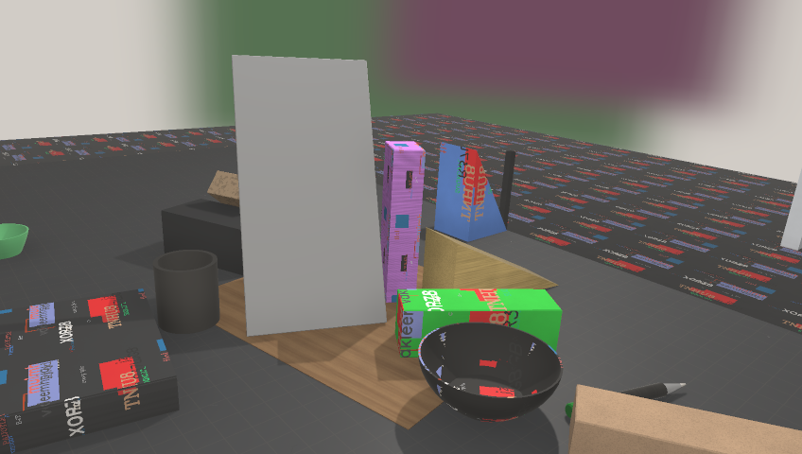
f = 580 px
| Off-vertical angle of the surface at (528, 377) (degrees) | 43 deg |
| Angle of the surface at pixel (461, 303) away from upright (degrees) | 90 deg |
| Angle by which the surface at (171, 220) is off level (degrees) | 90 deg |
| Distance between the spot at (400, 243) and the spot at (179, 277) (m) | 0.197 metres |
